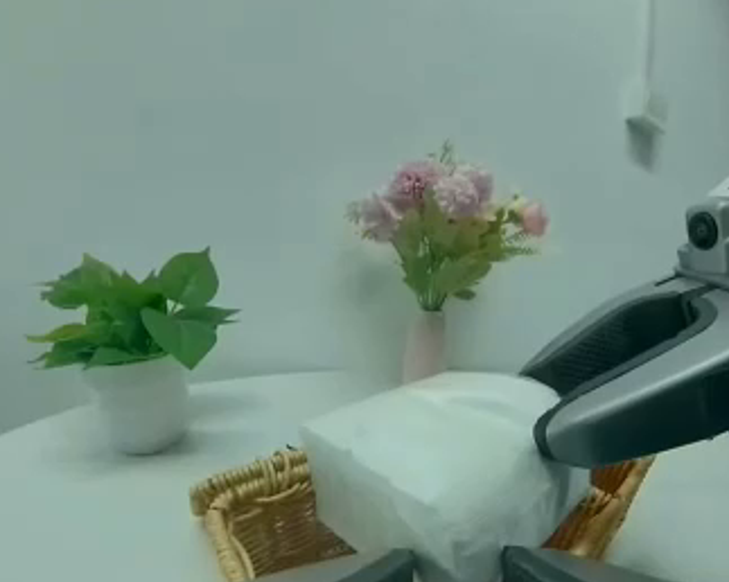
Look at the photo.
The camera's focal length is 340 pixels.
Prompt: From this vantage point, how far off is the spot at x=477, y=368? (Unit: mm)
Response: 592 mm from the camera.

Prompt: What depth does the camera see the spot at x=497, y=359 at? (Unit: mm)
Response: 599 mm from the camera.

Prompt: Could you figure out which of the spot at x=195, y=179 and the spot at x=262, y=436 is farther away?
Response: My answer is the spot at x=195, y=179.

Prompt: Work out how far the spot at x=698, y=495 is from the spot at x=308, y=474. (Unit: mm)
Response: They're about 424 mm apart.

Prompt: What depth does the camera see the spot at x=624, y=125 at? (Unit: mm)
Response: It's 582 mm away.

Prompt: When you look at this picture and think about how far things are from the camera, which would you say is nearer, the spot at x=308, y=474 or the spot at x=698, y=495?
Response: The closer one is the spot at x=308, y=474.

